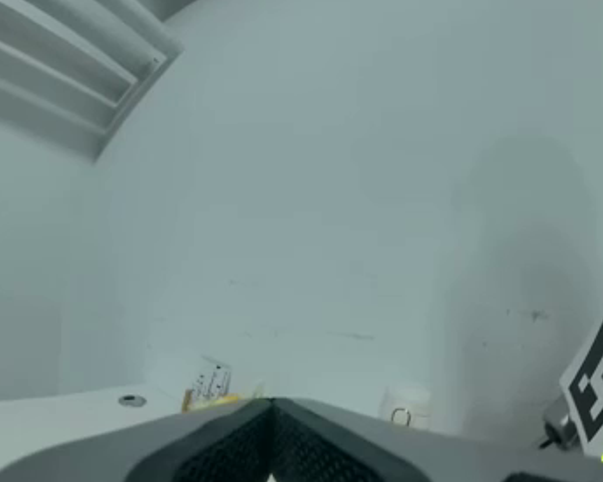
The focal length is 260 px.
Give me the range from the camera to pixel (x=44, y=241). 0.800 meters.
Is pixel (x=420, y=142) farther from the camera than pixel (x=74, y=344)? No.
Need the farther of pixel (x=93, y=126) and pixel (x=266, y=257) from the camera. Pixel (x=93, y=126).
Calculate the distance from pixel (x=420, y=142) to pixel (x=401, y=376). 0.391 meters.
